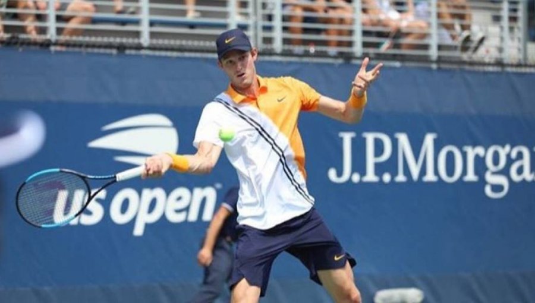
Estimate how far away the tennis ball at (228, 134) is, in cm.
1279.7
